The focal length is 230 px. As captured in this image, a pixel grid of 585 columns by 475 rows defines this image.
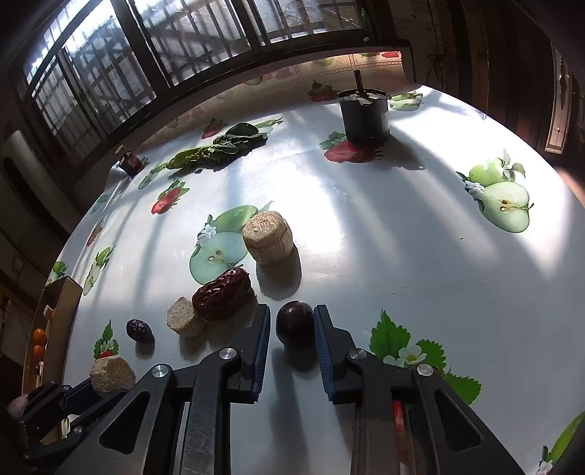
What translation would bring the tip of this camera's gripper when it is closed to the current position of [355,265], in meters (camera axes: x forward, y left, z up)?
(0.017, -0.044, 0.028)

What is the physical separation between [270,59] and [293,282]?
3.744 feet

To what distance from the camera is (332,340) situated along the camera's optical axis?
0.291 feet

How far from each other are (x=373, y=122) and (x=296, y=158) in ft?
0.334

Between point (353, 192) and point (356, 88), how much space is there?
362 mm

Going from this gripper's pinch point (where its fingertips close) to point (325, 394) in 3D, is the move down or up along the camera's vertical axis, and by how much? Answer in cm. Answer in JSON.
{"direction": "down", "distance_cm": 4.1}

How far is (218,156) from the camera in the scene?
0.991ft

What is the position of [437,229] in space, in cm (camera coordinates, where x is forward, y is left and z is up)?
(14.1, -11.2, 1.7)

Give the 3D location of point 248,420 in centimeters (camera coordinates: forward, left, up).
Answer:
(10.3, 2.4, -9.9)

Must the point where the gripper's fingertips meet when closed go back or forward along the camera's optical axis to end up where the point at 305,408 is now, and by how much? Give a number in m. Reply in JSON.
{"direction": "back", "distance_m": 0.028}

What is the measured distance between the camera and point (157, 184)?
362 millimetres

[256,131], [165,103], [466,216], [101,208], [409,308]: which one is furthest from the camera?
[165,103]

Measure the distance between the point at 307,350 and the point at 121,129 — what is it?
1782 mm

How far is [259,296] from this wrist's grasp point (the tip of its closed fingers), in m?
0.034

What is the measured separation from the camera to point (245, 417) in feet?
0.344

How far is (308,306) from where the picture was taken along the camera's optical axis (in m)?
0.125

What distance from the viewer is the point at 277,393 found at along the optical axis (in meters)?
0.110

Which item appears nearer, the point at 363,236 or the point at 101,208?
the point at 363,236

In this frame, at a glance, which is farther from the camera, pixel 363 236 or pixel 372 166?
pixel 372 166

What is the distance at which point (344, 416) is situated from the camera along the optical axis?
0.092 metres

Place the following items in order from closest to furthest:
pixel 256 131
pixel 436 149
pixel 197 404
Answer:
pixel 197 404
pixel 436 149
pixel 256 131

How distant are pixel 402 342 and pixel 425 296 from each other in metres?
0.033

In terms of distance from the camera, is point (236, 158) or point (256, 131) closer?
point (236, 158)

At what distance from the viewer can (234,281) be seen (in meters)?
0.143

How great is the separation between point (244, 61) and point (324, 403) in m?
1.349

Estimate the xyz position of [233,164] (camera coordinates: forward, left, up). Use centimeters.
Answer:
(29.3, 7.8, 12.4)

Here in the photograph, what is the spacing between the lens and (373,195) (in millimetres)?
181
